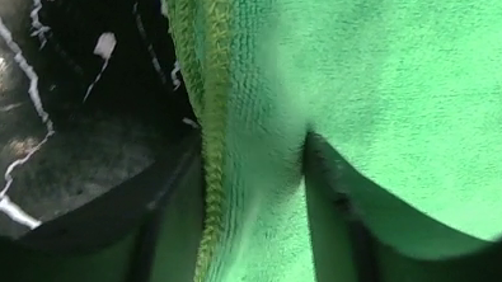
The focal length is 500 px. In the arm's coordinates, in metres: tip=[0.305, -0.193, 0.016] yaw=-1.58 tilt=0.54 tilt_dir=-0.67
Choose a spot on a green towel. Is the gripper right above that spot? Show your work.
Green towel: pixel (422, 66)
Where the gripper would land: (252, 147)
Offset right in the picture ≈ 0.050 m
Offset up in the picture ≈ 0.022 m
Picture right, in the arm's axes = (cos(yaw), sin(yaw)) = (cos(-1.58), sin(-1.58)) = (-0.009, -1.000)
Picture up, in the arm's axes = (-sin(yaw), cos(yaw)) = (1.000, -0.009)
Move = offset right · picture right + offset up · picture up = 0.050 · (-0.009, -1.000) + 0.022 · (1.000, -0.009) = (0.022, -0.050) m
Goal = tip + move = (0.305, -0.193) + (0.022, -0.050) = (0.327, -0.243) m
Distance to move = √(0.022² + (-0.050)²) = 0.055 m
Lined up (within 0.02 m)? 0.055 ≥ 0.02, so no
